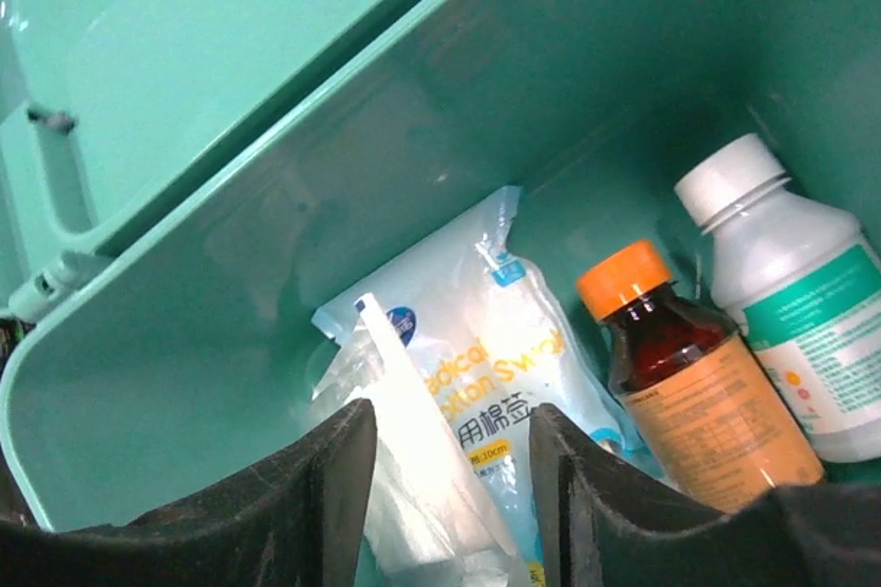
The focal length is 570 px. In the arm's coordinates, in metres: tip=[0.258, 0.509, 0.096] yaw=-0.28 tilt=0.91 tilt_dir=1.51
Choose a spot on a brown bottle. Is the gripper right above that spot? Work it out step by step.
Brown bottle: at (715, 422)
Spot straight below the gripper: (505, 390)
Gap right in the picture: about 0.066 m
Gap up in the picture: about -0.007 m
Picture right, in the arm's axes = (cos(yaw), sin(yaw)) = (cos(-0.28), sin(-0.28)) = (0.961, -0.276)
Picture up, in the arm's axes = (-sin(yaw), cos(yaw)) = (0.276, 0.961)
Move = gap right * picture right + gap up * picture up = 0.066 * (0.961, -0.276) + (-0.007) * (0.276, 0.961) = (0.061, -0.025) m
Target = tip + move = (0.258, 0.509) + (0.061, -0.025) = (0.319, 0.484) m
Length of the move = sqrt(0.061^2 + (-0.025)^2) = 0.066 m
Lined up (within 0.02 m)? 0.066 >= 0.02, so no
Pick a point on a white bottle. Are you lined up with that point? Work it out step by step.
White bottle: at (825, 317)
Spot straight below the gripper: (505, 390)
Gap right in the picture: about 0.095 m
Gap up in the picture: about 0.024 m
Picture right, in the arm's axes = (cos(yaw), sin(yaw)) = (cos(-0.28), sin(-0.28)) = (0.961, -0.276)
Picture up, in the arm's axes = (-sin(yaw), cos(yaw)) = (0.276, 0.961)
Move = gap right * picture right + gap up * picture up = 0.095 * (0.961, -0.276) + 0.024 * (0.276, 0.961) = (0.098, -0.003) m
Target = tip + move = (0.258, 0.509) + (0.098, -0.003) = (0.356, 0.506) m
Length of the move = sqrt(0.098^2 + (-0.003)^2) = 0.098 m
Lined up (within 0.02 m)? 0.098 >= 0.02, so no
